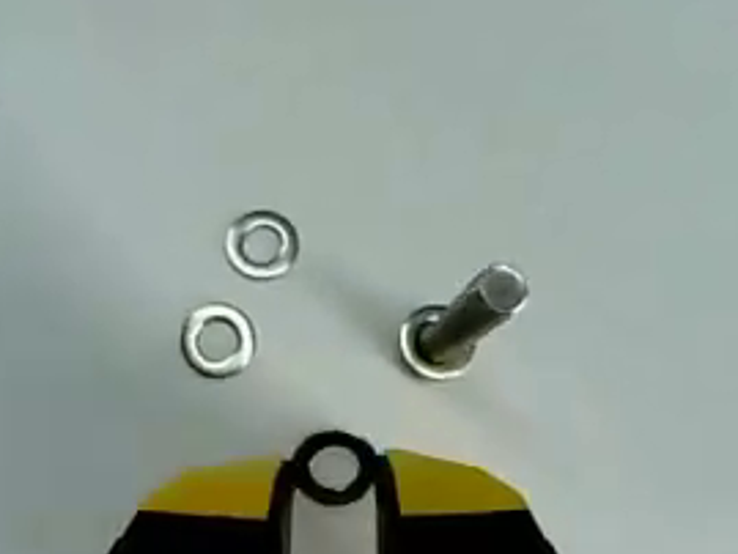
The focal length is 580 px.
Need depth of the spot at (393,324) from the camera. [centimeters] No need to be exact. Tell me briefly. The distance between the lens and the spot at (393,324) is 16 cm.
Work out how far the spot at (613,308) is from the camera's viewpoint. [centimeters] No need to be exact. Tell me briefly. Along the camera's viewing axis, the spot at (613,308) is 16 cm out.
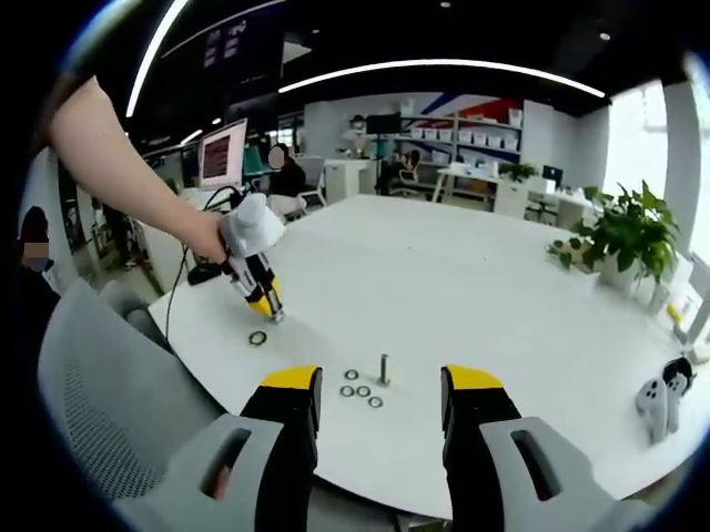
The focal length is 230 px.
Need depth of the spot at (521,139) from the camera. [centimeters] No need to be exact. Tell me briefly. The distance between the lens and the spot at (521,139) is 373 cm.
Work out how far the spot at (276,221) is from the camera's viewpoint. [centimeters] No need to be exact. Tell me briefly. Along the camera's viewing axis, the spot at (276,221) is 30 cm out.
